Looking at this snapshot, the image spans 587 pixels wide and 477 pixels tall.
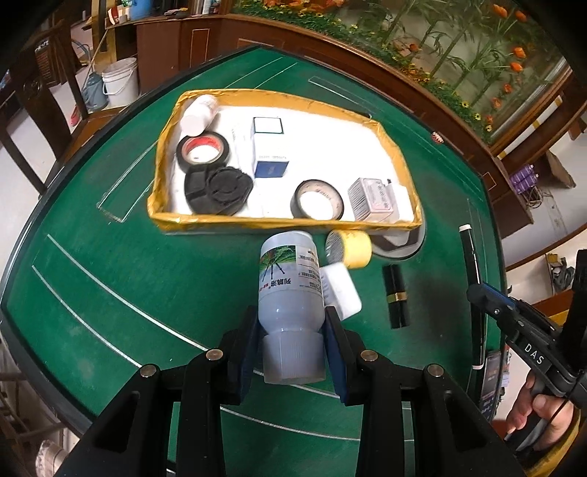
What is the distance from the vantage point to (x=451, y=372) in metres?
0.23

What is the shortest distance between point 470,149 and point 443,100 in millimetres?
348

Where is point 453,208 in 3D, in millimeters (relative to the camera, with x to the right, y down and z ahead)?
(334, -90, 367)

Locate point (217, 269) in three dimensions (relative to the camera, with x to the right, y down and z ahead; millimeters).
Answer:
(-67, 16, 201)

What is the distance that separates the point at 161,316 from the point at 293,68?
0.57 m

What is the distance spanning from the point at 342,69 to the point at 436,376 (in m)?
1.34

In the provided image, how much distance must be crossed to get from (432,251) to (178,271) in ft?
1.11

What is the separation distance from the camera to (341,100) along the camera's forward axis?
393 mm

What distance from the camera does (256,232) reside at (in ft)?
0.69

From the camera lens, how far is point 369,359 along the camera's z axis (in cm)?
7.3

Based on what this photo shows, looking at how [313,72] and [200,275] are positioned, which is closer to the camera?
[200,275]

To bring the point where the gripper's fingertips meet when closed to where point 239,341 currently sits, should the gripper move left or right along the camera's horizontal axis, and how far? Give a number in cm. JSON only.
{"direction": "left", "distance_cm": 2.0}

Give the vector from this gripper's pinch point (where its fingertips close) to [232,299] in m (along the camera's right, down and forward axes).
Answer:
(-0.052, 0.008, 0.064)

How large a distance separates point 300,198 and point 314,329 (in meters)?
0.16

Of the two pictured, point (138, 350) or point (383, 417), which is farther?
point (138, 350)

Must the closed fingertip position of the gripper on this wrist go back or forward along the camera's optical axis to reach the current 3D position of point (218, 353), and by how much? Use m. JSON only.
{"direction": "back", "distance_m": 0.054}

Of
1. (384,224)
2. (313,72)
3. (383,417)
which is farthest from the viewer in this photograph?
(313,72)

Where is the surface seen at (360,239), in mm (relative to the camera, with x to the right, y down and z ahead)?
(68, -12, 209)

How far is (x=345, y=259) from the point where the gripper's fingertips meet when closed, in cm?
9.3

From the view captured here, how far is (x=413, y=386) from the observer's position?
62mm

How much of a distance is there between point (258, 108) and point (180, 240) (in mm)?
202

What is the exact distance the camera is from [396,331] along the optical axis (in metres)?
0.23

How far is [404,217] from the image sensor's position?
231 millimetres

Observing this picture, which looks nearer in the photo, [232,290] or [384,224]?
[232,290]

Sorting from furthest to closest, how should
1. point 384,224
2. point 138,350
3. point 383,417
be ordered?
point 384,224, point 138,350, point 383,417

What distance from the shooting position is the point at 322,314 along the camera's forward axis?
106 millimetres

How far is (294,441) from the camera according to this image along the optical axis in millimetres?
157
